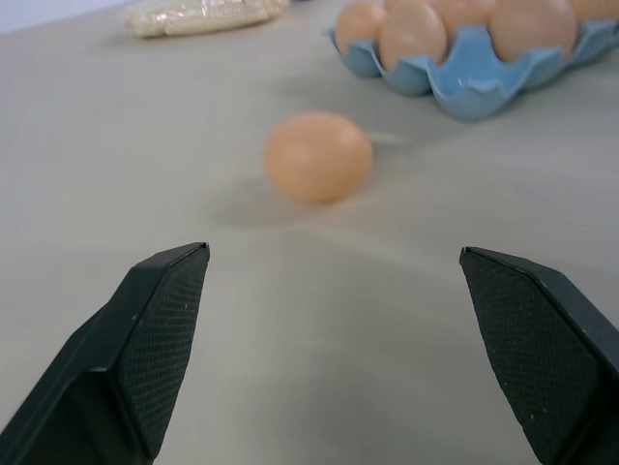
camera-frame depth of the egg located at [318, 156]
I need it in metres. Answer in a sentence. The estimated depth of the egg located at [318, 156] from the camera is 0.162m.
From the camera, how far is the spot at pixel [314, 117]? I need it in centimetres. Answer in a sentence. The z-distance from the camera to the spot at pixel [314, 117] is 17.0cm.
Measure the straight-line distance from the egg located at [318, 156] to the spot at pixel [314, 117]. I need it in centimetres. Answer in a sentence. The 3D distance between the egg located at [318, 156] and the spot at pixel [314, 117] comes to 2.1cm.
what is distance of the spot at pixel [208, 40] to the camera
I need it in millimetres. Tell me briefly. The spot at pixel [208, 40] sits 425mm from the camera.
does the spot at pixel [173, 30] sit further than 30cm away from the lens Yes.
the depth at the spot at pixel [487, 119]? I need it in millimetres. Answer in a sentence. The range from the camera to the spot at pixel [487, 119] is 221mm.
